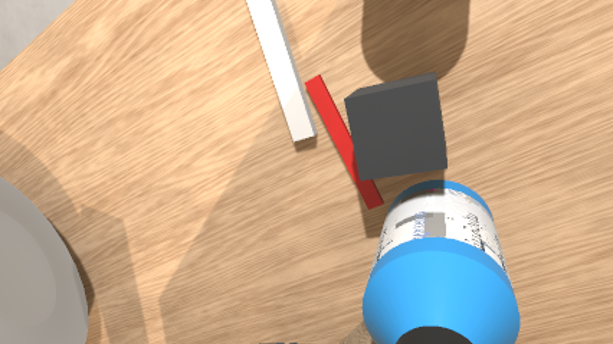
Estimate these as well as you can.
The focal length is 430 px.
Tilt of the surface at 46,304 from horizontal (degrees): 1°
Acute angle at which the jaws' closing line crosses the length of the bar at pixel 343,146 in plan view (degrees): 60°
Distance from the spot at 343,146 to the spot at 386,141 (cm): 4.9 cm
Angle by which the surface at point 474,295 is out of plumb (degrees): 34°
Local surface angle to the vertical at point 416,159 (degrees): 90°
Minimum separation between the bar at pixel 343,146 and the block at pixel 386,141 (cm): 0.5 cm
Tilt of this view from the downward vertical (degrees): 23°
